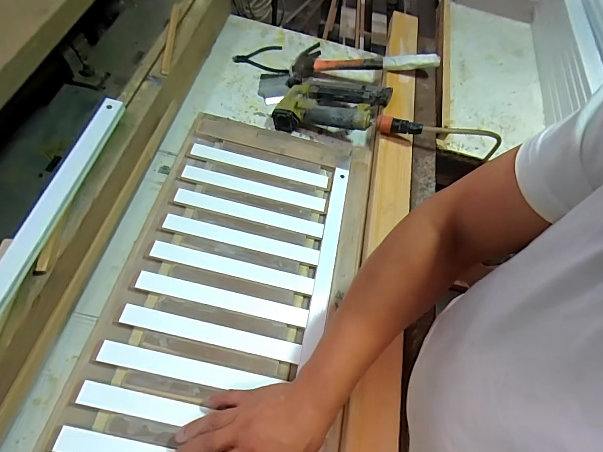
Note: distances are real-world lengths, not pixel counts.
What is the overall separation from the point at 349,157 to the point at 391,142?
79mm

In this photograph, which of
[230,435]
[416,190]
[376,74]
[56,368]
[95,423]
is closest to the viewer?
[230,435]

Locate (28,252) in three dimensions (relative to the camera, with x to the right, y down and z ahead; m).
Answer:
(-0.302, 0.029, 0.390)

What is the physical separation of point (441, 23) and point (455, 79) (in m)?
0.262

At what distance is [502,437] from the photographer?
23.3cm

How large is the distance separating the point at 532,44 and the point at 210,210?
3.309 ft

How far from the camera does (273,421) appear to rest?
0.341 metres

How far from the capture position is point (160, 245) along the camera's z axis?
49.0 centimetres

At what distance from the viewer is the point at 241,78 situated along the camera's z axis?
71.2 cm

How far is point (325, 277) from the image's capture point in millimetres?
505

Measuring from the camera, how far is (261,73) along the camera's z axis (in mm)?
727

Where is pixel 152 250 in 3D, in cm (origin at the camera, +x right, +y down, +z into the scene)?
(-20.5, 3.4, 48.5)

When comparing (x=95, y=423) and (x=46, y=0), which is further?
(x=46, y=0)

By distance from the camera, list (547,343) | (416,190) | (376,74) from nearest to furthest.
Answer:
(547,343), (416,190), (376,74)

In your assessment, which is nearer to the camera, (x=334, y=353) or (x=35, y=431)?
(x=334, y=353)

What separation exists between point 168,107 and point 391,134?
386 mm

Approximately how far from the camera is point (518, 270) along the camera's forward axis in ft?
0.841

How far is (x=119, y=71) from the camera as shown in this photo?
60.9 centimetres

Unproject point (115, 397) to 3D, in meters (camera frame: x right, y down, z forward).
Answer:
(-0.211, 0.195, 0.399)

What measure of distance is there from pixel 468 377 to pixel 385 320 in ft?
0.290

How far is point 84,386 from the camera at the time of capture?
0.400 meters

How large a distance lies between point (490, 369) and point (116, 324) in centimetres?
41.4

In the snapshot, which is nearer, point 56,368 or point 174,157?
point 56,368
